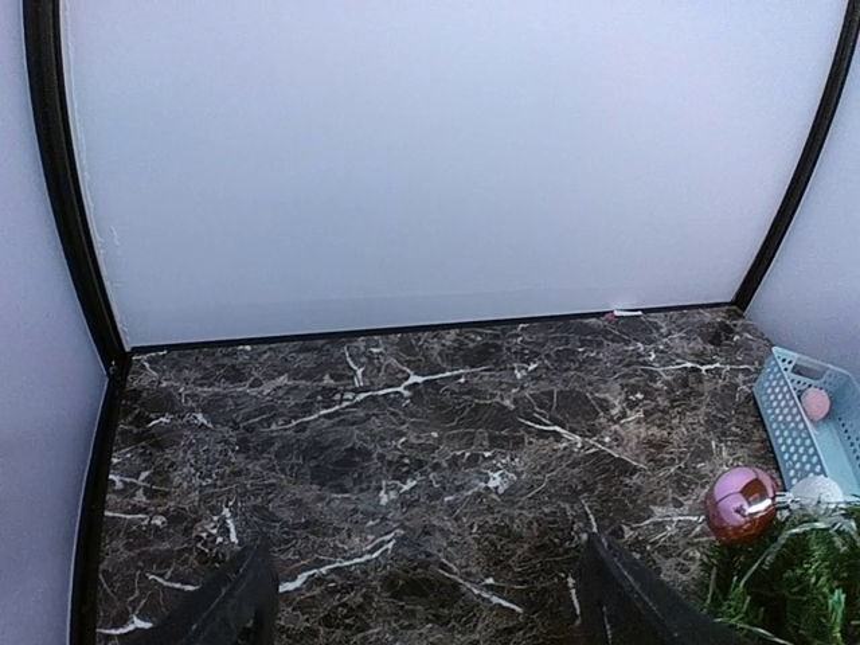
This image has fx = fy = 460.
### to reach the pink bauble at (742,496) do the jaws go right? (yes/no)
yes

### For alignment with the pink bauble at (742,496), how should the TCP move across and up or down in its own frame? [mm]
right 179 mm, down 84 mm

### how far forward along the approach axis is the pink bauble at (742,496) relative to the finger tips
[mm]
85 mm

